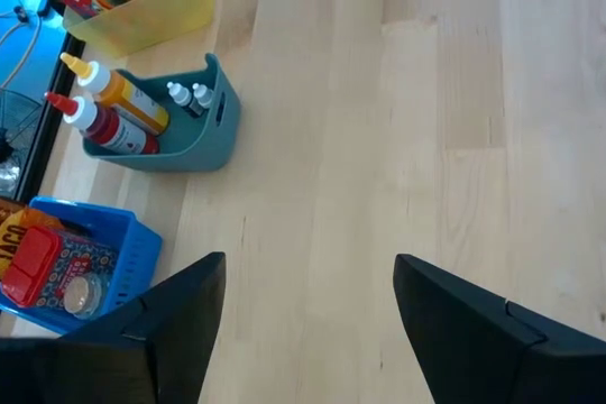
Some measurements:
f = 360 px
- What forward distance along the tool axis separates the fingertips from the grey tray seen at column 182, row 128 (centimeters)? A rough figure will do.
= 31
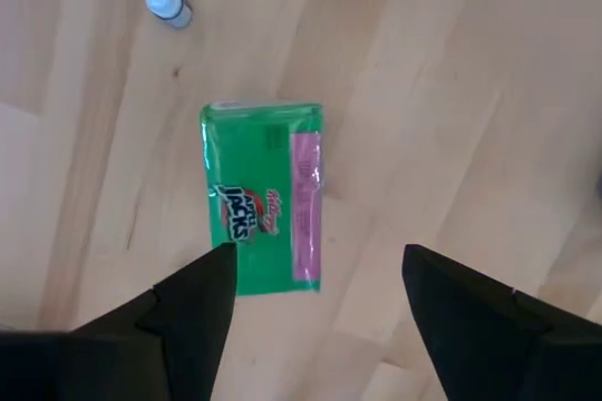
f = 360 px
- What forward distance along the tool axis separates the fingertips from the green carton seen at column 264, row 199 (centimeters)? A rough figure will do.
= 2
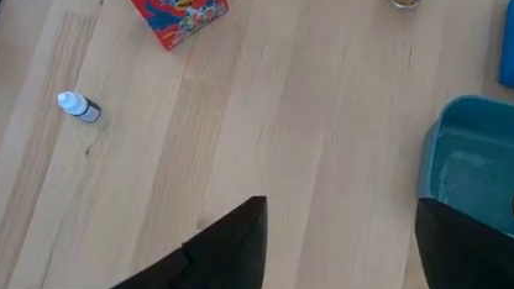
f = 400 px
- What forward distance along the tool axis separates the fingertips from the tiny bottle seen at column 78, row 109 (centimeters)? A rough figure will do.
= 23
